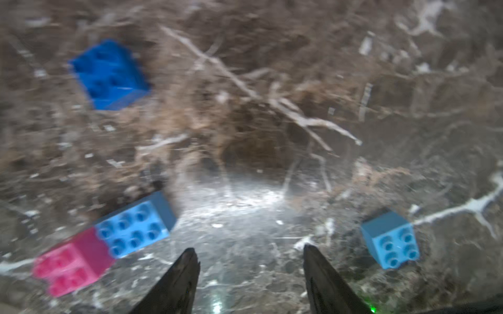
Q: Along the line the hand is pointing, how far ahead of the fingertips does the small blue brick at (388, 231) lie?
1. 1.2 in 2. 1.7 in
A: 2
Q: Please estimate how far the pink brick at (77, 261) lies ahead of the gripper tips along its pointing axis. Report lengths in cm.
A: 1.5 cm
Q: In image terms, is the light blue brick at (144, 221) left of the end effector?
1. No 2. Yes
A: 2
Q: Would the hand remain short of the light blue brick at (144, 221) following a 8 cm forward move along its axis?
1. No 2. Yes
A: 1
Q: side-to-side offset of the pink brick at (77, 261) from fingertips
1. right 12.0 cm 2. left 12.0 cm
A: 2
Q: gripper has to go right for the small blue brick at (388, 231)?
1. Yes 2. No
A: 1
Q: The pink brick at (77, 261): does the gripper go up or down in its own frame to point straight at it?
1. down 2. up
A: 1
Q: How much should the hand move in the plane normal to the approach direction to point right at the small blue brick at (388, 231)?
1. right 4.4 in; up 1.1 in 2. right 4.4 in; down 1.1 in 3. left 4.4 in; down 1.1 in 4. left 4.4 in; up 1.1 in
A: 2
